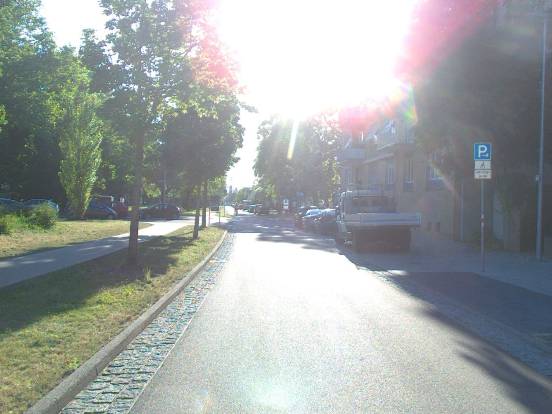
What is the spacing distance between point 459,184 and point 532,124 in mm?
5079

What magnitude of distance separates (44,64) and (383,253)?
45.6 m

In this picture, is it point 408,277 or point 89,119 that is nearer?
point 408,277

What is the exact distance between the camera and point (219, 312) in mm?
8310

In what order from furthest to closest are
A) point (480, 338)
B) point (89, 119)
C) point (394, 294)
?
point (89, 119) → point (394, 294) → point (480, 338)

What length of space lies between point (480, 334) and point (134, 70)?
33.9 feet

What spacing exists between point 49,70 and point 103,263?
44.4 m

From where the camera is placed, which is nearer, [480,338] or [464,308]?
[480,338]

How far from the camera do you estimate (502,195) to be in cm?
2190

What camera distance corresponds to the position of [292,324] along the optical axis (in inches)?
302

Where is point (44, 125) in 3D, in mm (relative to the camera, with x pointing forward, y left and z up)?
(50626, 19496, 6587)

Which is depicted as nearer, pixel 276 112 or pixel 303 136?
pixel 303 136

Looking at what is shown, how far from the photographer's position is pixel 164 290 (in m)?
9.98

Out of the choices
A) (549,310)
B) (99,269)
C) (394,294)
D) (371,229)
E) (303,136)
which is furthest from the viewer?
(303,136)

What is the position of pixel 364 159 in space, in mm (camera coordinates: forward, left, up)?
(43379, -6528, 3350)

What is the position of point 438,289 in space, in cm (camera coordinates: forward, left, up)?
(1129, -313, -153)

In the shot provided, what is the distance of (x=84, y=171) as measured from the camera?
3572 cm

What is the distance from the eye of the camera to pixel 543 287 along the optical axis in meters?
11.7

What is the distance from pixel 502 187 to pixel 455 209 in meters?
4.96

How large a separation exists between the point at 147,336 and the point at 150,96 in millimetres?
6231

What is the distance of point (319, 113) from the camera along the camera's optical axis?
7285 centimetres

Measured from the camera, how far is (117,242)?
20.6 metres

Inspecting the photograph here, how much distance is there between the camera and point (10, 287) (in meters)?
9.66
